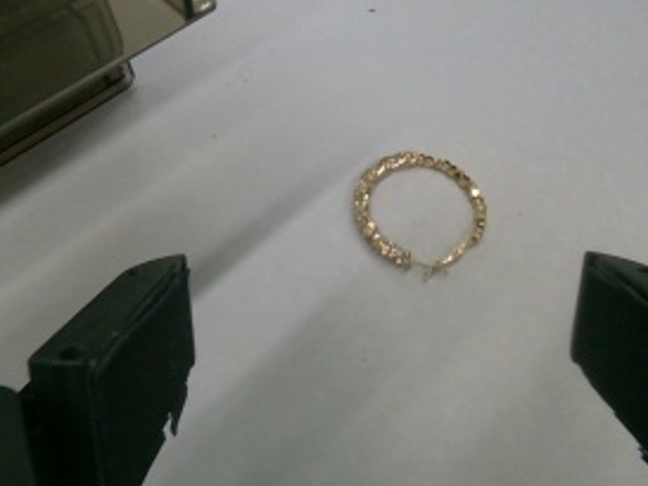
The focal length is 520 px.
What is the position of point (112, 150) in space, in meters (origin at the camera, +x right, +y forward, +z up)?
(-0.071, 0.173, 0.031)

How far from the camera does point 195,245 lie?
158 millimetres

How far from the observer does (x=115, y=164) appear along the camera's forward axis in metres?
0.171

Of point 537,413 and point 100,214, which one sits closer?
point 537,413

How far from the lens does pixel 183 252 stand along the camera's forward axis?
0.514 ft

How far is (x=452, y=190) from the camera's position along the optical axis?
17.3cm

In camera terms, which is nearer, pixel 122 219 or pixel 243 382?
pixel 243 382

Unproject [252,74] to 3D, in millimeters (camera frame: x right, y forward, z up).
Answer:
(-26, 193, 63)

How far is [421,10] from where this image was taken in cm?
21.6

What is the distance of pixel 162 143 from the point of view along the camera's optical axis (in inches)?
6.92

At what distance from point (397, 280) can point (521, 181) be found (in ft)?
0.195

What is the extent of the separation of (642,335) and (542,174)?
112 millimetres

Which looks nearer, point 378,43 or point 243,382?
point 243,382

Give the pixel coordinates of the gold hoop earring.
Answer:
[421, 212]

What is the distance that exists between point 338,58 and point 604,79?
10.6 centimetres

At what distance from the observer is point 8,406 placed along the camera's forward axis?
61 mm

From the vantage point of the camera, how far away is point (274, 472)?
129 millimetres

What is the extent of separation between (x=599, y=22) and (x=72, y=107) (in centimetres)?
21.3
